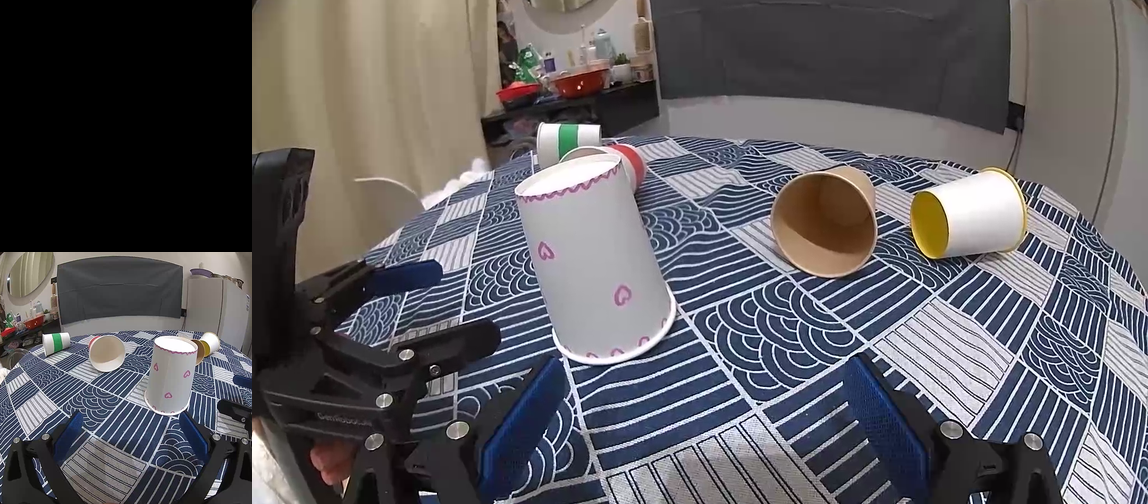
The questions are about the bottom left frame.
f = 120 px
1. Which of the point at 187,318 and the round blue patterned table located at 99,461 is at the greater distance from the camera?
point at 187,318
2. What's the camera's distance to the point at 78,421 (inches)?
4.0
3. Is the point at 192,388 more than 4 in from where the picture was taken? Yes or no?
Yes
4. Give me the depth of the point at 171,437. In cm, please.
12.5
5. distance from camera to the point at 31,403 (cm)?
16.4
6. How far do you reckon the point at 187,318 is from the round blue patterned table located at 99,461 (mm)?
1303
